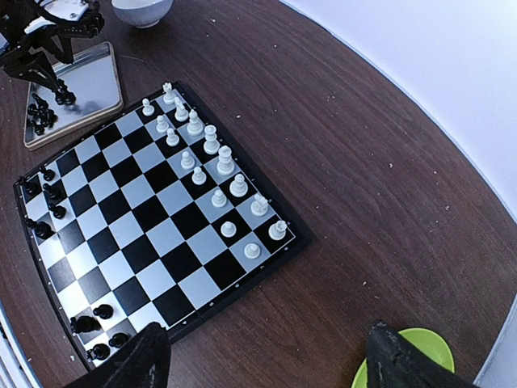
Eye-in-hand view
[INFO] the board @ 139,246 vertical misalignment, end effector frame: Down: 7.0 centimetres
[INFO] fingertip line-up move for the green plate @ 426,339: Right: 19.2 centimetres, down: 17.6 centimetres
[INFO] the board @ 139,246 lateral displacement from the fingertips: Left: 13.0 centimetres
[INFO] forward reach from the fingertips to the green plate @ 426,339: 10.0 centimetres
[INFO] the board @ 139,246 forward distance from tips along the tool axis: 15.3 centimetres
